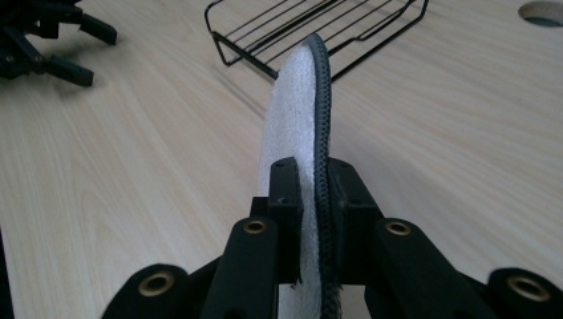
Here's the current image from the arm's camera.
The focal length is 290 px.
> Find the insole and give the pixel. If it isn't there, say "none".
<300, 125>
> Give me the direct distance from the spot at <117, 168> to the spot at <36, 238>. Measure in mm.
roughly 80 mm
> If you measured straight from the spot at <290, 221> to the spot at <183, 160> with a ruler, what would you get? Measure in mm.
roughly 199 mm
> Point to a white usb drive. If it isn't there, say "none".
none
